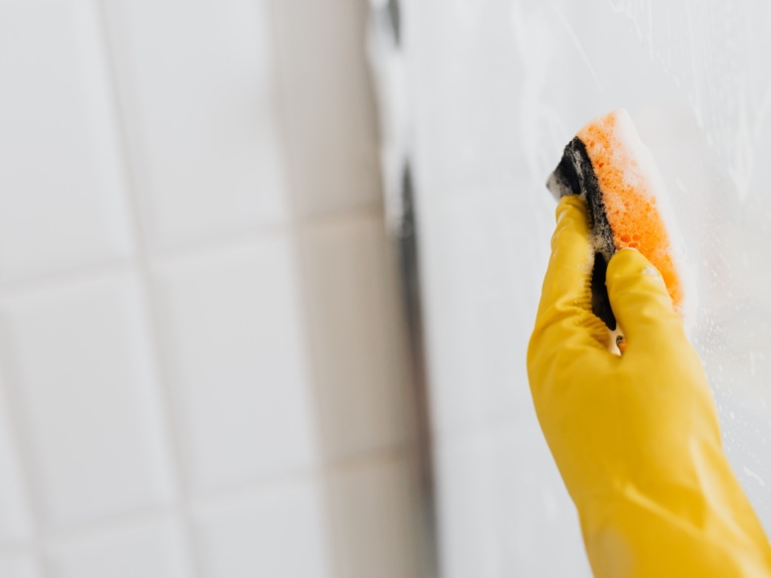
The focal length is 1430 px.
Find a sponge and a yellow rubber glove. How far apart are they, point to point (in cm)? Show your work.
Sponge: at (618, 202), depth ≈ 71.8 cm
Yellow rubber glove: at (646, 453), depth ≈ 66.7 cm
Offset in the image plane ≈ 11.7 cm
Depth offset = 71.8 − 66.7 = 5.1 cm
Straight-line distance = √(offset in the image plane² + depth offset²) = √(11.7² + 5.1²) = 12.8 cm
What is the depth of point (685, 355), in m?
0.671
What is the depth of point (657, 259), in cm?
70.1
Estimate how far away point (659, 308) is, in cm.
68.4
